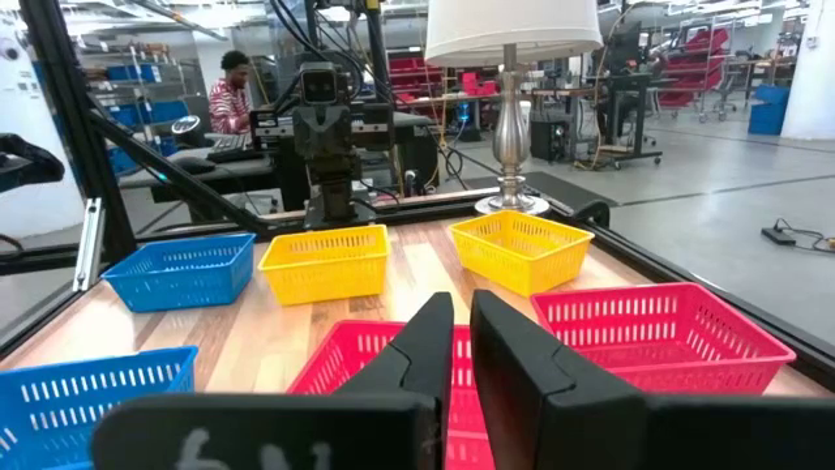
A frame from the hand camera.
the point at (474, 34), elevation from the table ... 29 centimetres
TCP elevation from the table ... 20 centimetres
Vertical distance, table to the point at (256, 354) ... 0 centimetres
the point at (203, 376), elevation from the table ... 0 centimetres
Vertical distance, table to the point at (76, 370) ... 6 centimetres
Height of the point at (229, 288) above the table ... 2 centimetres
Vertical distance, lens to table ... 25 centimetres
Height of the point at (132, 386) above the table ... 4 centimetres
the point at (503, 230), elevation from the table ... 2 centimetres
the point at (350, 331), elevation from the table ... 6 centimetres
